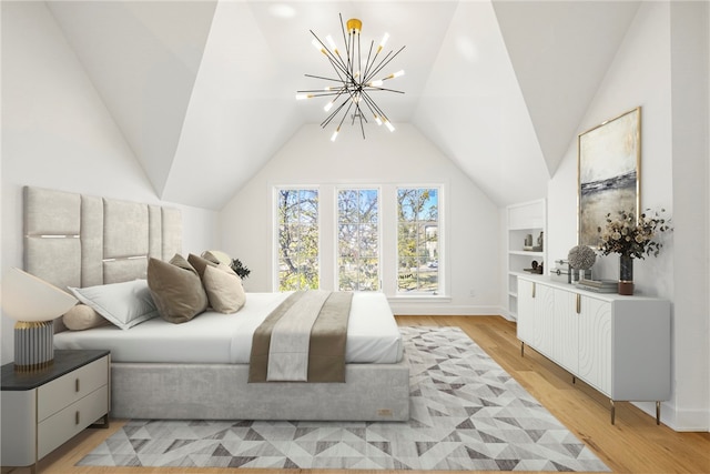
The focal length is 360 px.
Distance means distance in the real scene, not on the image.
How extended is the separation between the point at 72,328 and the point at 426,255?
14.4 feet

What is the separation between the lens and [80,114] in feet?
8.76

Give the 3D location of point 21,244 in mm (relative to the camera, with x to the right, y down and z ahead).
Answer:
(-2014, 47, 2150)

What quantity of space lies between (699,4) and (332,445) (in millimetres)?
3441

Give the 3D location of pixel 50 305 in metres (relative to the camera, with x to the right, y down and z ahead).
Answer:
(-1.57, 0.36, 1.84)

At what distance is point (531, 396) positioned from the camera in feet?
8.59

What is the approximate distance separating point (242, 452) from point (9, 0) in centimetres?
300

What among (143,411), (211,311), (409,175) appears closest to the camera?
(143,411)

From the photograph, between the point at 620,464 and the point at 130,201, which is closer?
the point at 620,464

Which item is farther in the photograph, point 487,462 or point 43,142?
point 43,142

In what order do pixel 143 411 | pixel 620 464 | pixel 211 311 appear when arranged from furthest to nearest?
pixel 211 311 → pixel 143 411 → pixel 620 464

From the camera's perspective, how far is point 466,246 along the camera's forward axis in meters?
5.39

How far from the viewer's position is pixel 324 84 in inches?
162

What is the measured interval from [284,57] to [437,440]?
3509 millimetres

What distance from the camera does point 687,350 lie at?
2180 mm

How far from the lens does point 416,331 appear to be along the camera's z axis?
4445mm

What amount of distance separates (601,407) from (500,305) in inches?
114

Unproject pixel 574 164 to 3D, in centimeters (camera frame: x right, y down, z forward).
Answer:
(202, -66, 328)

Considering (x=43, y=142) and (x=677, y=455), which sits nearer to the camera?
(x=677, y=455)

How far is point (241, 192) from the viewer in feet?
17.9

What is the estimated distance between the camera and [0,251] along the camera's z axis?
2020 millimetres

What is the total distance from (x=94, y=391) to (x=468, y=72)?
3.84 m

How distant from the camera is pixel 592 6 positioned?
2504mm
